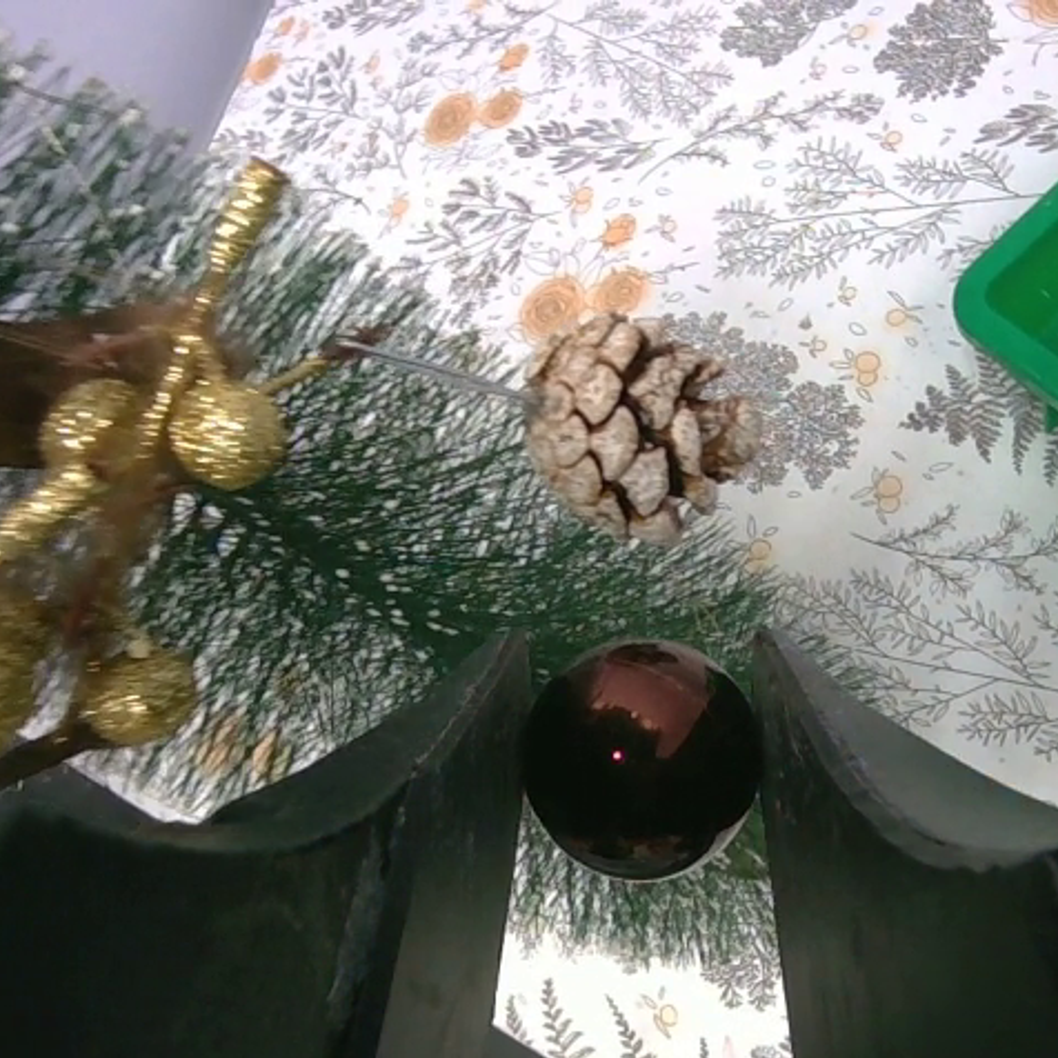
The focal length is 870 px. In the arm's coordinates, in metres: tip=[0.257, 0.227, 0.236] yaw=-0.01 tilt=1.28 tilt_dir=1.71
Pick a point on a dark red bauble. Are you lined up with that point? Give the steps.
Dark red bauble: at (641, 739)
Where the gripper would land if it went straight down: (898, 778)
Offset right in the image ≈ 0.012 m (measured parallel to the ground, though from here the point appears left of the landing spot)
Offset up in the image ≈ -0.017 m (measured parallel to the ground, though from here the point appears above the landing spot)
Image right, in the arm's axes = (cos(yaw), sin(yaw)) = (cos(-0.01), sin(-0.01)) = (1.000, -0.010)
Image up, in the arm's axes = (-sin(yaw), cos(yaw)) = (0.010, 1.000)
Move = offset right × image right + offset up × image up = 0.012 × (1.000, -0.010) + (-0.017) × (0.010, 1.000) = (0.012, -0.017) m
Target = tip + move = (0.257, 0.227) + (0.012, -0.017) = (0.269, 0.210) m
Length of the move = √(0.012² + (-0.017)²) = 0.021 m
Lined up (within 0.02 m)? 0.021 ≥ 0.02, so no
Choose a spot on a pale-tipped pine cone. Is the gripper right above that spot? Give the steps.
Pale-tipped pine cone: at (630, 443)
Where the gripper would land if it went straight down: (898, 778)
Offset right in the image ≈ 0.008 m (measured parallel to the ground, though from here the point appears left of the landing spot)
Offset up in the image ≈ 0.031 m
Image right, in the arm's axes = (cos(yaw), sin(yaw)) = (cos(-0.01), sin(-0.01)) = (1.000, -0.010)
Image up, in the arm's axes = (-sin(yaw), cos(yaw)) = (0.010, 1.000)
Move = offset right × image right + offset up × image up = 0.008 × (1.000, -0.010) + 0.031 × (0.010, 1.000) = (0.008, 0.031) m
Target = tip + move = (0.257, 0.227) + (0.008, 0.031) = (0.265, 0.258) m
Length of the move = √(0.008² + 0.031²) = 0.032 m
Lined up (within 0.02 m)? 0.032 ≥ 0.02, so no
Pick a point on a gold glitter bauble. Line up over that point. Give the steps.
Gold glitter bauble: at (225, 427)
Where the gripper would land if it went straight down: (898, 778)
Offset right in the image ≈ -0.014 m
Offset up in the image ≈ 0.012 m
Image right, in the arm's axes = (cos(yaw), sin(yaw)) = (cos(-0.01), sin(-0.01)) = (1.000, -0.010)
Image up, in the arm's axes = (-sin(yaw), cos(yaw)) = (0.010, 1.000)
Move = offset right × image right + offset up × image up = -0.014 × (1.000, -0.010) + 0.012 × (0.010, 1.000) = (-0.014, 0.012) m
Target = tip + move = (0.257, 0.227) + (-0.014, 0.012) = (0.243, 0.239) m
Length of the move = √((-0.014)² + 0.012²) = 0.018 m
Already lined up (within 0.02 m)? 0.018 < 0.02, so yes
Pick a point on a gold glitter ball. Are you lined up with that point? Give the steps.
Gold glitter ball: at (92, 405)
Where the gripper would land if it went straight down: (898, 778)
Offset right in the image ≈ -0.029 m
Offset up in the image ≈ 0.016 m
Image right, in the arm's axes = (cos(yaw), sin(yaw)) = (cos(-0.01), sin(-0.01)) = (1.000, -0.010)
Image up, in the arm's axes = (-sin(yaw), cos(yaw)) = (0.010, 1.000)
Move = offset right × image right + offset up × image up = -0.029 × (1.000, -0.010) + 0.016 × (0.010, 1.000) = (-0.029, 0.016) m
Target = tip + move = (0.257, 0.227) + (-0.029, 0.016) = (0.228, 0.243) m
Length of the move = √((-0.029)² + 0.016²) = 0.033 m
Lined up (within 0.02 m)? 0.033 ≥ 0.02, so no
